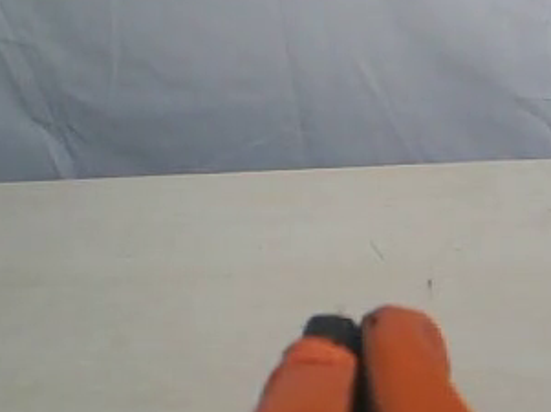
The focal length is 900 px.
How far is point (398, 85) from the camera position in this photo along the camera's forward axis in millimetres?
796

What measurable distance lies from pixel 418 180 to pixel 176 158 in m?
0.309

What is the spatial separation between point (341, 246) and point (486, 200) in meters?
0.112

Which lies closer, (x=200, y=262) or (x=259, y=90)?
(x=200, y=262)

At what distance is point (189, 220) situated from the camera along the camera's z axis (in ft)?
2.243

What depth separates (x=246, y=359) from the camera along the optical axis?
0.512 meters

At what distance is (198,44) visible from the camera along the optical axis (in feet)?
2.715

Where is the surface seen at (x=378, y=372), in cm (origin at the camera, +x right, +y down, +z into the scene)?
(1.1, 1.8, 9.8)

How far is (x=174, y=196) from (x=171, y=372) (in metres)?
0.235

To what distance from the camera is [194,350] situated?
1.732ft

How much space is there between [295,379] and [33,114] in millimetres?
879

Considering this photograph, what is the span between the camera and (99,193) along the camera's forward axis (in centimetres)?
75.8

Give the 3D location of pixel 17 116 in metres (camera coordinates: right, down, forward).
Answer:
(-0.259, -0.092, 0.942)

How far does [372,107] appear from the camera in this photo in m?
0.814

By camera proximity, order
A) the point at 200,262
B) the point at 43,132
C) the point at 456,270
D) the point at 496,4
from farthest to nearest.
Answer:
the point at 43,132 > the point at 496,4 > the point at 200,262 > the point at 456,270

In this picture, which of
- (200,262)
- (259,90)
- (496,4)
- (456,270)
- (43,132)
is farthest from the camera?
(43,132)

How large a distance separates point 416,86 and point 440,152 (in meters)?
0.070

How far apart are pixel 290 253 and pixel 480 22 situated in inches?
11.10

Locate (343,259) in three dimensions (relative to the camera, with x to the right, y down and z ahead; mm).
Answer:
(44, 35, 591)

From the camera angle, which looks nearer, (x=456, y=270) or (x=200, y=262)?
(x=456, y=270)

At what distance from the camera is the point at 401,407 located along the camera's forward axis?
0.091 meters

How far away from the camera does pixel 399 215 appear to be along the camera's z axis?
632 mm
